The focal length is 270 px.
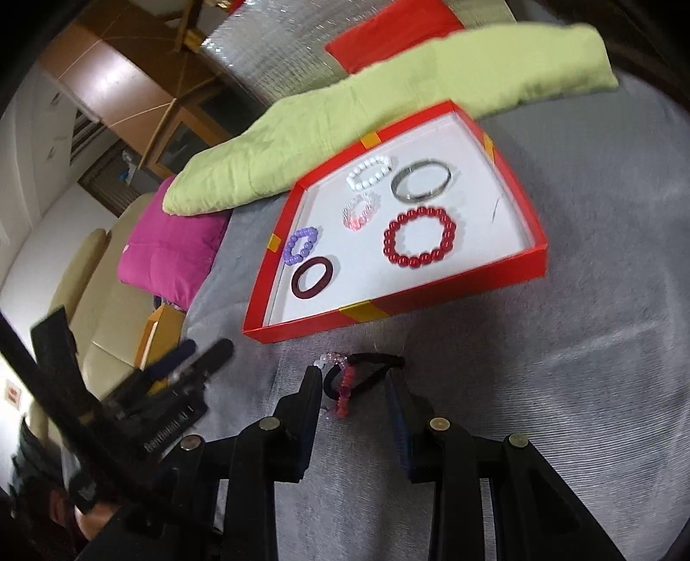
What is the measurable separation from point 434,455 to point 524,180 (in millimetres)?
219

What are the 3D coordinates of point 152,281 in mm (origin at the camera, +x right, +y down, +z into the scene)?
(-478, -54, 511)

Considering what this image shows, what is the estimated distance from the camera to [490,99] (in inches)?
8.71

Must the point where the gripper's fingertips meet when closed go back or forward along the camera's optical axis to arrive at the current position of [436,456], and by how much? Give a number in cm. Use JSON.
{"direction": "back", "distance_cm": 6.1}

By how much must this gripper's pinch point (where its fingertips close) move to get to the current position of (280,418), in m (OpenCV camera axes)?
(-0.024, 0.001, -0.050)

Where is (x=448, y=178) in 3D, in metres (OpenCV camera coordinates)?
(0.091, -0.116, 0.212)

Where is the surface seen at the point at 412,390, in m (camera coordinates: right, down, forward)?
(0.038, 0.053, 0.153)

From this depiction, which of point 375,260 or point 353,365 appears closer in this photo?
point 353,365

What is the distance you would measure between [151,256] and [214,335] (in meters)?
0.36

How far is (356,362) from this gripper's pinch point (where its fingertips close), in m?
0.06

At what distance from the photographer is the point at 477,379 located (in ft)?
0.43

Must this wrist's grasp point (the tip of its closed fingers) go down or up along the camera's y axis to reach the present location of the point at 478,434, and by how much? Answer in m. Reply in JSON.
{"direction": "down", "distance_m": 0.033}

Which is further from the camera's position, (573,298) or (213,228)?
(213,228)

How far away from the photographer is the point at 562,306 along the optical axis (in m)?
0.12

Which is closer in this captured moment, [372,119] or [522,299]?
[522,299]

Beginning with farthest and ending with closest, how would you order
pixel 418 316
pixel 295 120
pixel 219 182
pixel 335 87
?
pixel 335 87, pixel 219 182, pixel 295 120, pixel 418 316

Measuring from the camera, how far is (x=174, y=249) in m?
0.50

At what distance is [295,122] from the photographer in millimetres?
366

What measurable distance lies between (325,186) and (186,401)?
33.5 cm

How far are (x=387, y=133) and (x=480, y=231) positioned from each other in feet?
0.73

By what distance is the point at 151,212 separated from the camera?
1.814 ft

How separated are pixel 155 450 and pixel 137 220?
3.608 ft

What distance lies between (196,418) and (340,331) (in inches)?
5.03

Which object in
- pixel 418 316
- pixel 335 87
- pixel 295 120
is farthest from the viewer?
pixel 335 87

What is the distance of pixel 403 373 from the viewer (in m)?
0.16

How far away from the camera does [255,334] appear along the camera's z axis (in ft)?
0.81

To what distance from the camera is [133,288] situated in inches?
24.26
